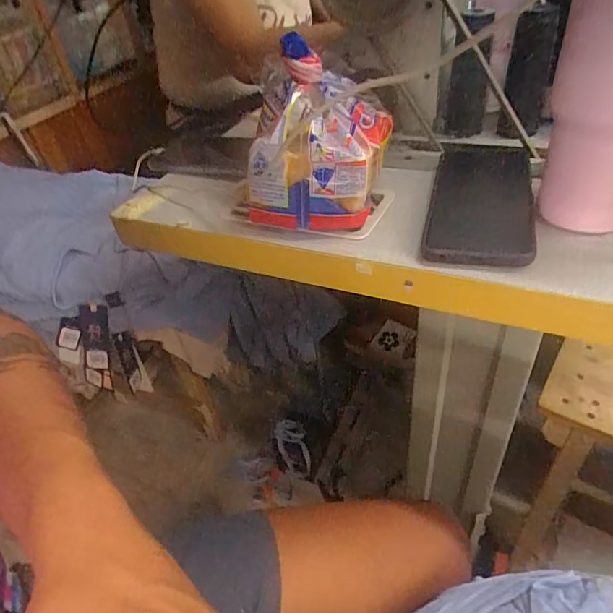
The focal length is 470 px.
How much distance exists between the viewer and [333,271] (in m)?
0.38

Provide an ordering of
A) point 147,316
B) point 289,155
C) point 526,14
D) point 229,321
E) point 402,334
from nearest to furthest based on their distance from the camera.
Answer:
1. point 289,155
2. point 526,14
3. point 147,316
4. point 229,321
5. point 402,334

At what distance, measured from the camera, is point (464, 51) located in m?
0.44

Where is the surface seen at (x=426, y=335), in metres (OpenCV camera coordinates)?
(0.129, 0.032, 0.503)

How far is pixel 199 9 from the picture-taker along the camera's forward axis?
2.409 feet

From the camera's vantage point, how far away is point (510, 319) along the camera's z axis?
1.107ft

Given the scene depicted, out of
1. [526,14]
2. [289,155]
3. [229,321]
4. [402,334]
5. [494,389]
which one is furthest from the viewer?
[402,334]

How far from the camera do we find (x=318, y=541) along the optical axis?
402 mm

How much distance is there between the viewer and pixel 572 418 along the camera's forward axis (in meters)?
0.56

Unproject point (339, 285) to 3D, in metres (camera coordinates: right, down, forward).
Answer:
(0.027, -0.018, 0.387)

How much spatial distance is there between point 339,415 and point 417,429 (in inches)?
20.60

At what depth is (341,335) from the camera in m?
1.08

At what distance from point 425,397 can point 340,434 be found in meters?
0.56

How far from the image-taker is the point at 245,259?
0.41m

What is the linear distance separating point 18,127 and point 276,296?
1.909ft

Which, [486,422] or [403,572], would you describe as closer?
[403,572]

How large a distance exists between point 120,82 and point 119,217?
806mm

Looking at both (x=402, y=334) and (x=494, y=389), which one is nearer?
(x=494, y=389)

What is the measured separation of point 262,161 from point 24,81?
2.566ft

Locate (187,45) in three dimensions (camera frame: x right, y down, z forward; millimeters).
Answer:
(-204, -447, 799)

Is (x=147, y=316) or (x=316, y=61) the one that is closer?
(x=316, y=61)

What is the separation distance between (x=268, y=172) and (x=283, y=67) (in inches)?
3.38

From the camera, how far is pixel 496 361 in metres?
0.49
